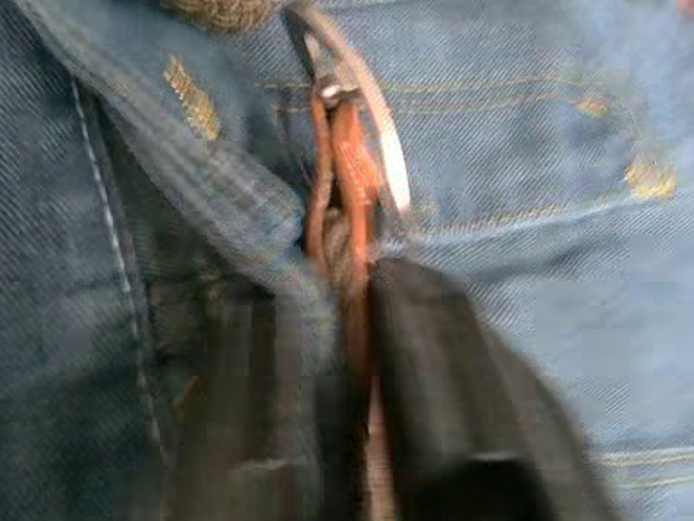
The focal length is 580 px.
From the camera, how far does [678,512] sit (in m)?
0.157

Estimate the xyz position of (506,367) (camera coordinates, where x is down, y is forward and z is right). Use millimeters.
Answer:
(12, 69, 18)

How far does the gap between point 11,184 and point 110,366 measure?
0.035 m

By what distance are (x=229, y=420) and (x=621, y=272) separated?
5.48 inches

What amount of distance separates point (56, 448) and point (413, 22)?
0.131m

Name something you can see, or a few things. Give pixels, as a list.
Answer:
- buckle [393, 160]

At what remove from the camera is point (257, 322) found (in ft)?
0.240

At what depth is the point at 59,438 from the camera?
0.085 metres

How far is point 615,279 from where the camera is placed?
16.5cm

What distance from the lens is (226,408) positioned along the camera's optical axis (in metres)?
0.062

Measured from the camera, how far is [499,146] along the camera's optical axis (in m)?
0.153

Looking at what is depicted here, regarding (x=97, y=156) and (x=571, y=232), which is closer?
(x=97, y=156)

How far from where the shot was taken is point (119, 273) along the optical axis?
9.4 centimetres

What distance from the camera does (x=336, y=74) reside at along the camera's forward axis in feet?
0.344

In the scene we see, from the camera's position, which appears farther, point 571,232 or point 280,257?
point 571,232

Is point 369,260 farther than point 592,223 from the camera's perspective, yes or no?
No

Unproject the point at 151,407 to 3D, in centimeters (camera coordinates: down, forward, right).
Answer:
(2.4, 9.2, -3.2)

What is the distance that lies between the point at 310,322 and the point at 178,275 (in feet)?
0.106
